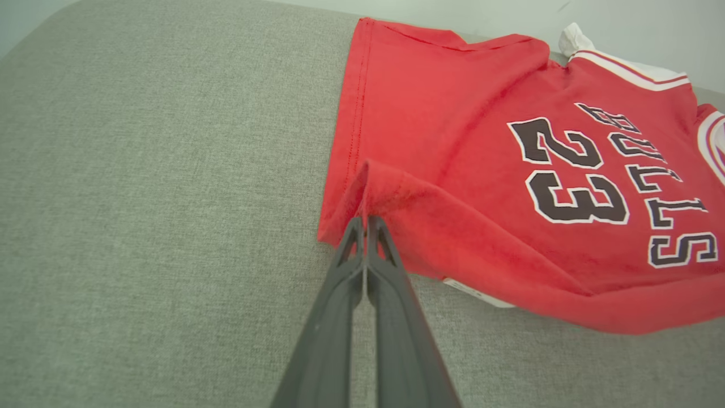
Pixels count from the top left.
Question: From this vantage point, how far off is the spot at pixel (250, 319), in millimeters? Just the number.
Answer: 133

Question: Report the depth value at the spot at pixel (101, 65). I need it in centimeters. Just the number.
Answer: 20.6

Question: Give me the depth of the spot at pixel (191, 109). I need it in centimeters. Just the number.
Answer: 18.7

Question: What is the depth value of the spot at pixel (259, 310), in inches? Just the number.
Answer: 5.3

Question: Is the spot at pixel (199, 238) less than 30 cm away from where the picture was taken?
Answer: Yes

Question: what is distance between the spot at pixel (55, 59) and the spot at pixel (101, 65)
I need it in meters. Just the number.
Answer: 0.047

